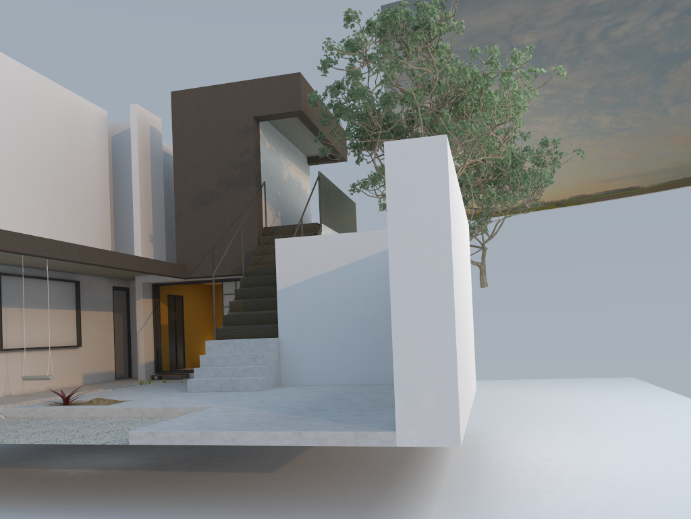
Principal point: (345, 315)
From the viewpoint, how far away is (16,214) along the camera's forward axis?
10263mm

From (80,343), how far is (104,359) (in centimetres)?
93

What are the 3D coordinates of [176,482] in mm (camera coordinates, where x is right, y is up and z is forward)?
(-1805, -1780, 6361)

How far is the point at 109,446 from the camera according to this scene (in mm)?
8734

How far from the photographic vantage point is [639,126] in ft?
62.2

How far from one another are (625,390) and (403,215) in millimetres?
10441

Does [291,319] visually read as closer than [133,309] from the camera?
Yes

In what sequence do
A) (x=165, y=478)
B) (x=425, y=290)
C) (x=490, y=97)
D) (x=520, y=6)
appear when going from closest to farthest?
1. (x=425, y=290)
2. (x=165, y=478)
3. (x=490, y=97)
4. (x=520, y=6)

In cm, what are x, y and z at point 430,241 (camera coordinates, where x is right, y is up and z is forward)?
(64, 57, 454)

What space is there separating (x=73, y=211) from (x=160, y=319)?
2.80 meters

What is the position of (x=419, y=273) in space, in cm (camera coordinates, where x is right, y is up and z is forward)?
(57, 32, 456)

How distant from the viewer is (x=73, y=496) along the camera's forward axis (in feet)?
19.6

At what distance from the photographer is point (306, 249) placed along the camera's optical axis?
900 cm

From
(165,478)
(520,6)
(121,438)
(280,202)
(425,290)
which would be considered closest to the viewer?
(425,290)

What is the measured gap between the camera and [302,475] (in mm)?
6464

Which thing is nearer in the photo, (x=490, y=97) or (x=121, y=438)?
(x=121, y=438)

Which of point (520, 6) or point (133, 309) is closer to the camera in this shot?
point (133, 309)

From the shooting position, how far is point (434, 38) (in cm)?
848

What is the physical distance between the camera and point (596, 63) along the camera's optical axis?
64.9ft

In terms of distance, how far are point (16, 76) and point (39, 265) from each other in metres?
3.36

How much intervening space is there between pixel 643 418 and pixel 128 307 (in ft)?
34.4

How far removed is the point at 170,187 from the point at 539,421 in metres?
10.8

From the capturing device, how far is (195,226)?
38.7 feet
